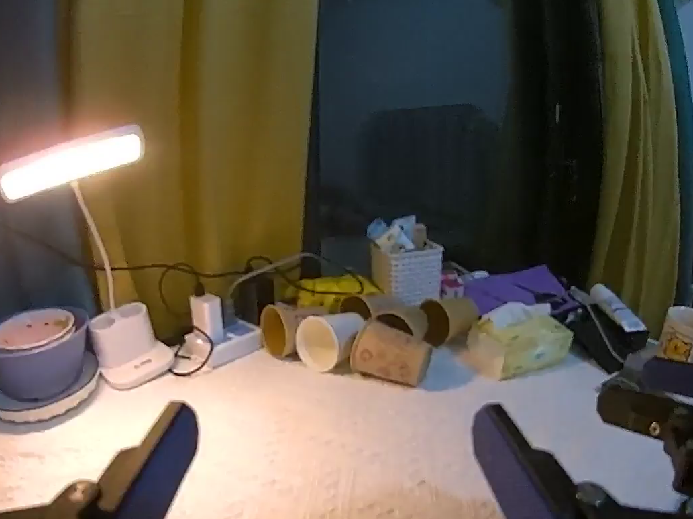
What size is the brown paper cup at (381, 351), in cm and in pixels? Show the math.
Physical size ~ 9.3 cm
Edges: (354, 341), (427, 368)
Apparent size = sqrt((427 - 354)**2 + (368 - 341)**2) = 78 px
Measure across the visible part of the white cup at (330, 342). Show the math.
Physical size ~ 7.0 cm
Edges: (328, 314), (332, 369)
Apparent size = sqrt((332 - 328)**2 + (369 - 314)**2) = 55 px
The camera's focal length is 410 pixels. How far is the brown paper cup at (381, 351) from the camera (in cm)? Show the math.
Distance = focal length * physical size / apparent size = 410 * 9.3 / 78 = 48.9 cm
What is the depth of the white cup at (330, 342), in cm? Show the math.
Distance = focal length * physical size / apparent size = 410 * 7.0 / 55 = 52.2 cm
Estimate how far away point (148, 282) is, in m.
0.545
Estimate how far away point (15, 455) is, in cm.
32.1
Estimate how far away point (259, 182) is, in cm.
57.1
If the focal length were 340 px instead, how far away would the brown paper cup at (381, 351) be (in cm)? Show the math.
Distance = focal length * physical size / apparent size = 340 * 9.3 / 78 = 40.5 cm
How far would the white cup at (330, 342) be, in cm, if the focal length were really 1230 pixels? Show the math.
Distance = focal length * physical size / apparent size = 1230 * 7.0 / 55 = 156.5 cm
